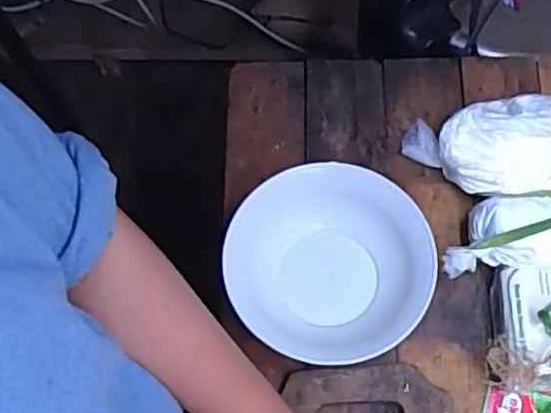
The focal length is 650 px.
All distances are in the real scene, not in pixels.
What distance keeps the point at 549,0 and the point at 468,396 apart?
546 millimetres

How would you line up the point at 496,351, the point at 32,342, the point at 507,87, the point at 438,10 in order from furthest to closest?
the point at 438,10 → the point at 507,87 → the point at 496,351 → the point at 32,342

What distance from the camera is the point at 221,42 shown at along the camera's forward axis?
5.128 ft

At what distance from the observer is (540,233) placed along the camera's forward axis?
57.6cm

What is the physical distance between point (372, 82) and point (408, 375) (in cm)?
32.5

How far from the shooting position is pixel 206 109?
148.9cm

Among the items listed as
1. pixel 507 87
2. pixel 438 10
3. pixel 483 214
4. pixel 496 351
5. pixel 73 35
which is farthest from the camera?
pixel 73 35

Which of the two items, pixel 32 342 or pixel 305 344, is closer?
pixel 32 342

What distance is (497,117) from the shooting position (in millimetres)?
637

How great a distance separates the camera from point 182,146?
1.365m

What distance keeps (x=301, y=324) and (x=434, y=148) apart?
0.230 metres

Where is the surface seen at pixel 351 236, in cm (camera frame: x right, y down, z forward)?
(7.6, 3.0, 64.5)

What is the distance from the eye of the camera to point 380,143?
2.315 ft

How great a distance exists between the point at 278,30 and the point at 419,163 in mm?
888

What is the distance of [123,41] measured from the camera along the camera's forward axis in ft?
5.292

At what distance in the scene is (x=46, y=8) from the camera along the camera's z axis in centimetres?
159.5

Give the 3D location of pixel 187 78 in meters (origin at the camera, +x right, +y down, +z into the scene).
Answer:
(-0.213, -0.310, 1.656)

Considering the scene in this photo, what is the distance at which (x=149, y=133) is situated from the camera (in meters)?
1.359

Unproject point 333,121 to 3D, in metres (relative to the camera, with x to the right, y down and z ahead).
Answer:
(0.064, -0.092, 0.719)

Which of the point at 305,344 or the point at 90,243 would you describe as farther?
the point at 305,344

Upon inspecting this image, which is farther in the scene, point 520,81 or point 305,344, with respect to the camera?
point 520,81

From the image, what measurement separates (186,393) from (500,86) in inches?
18.71

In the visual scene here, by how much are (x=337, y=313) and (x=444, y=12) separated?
16.75 inches
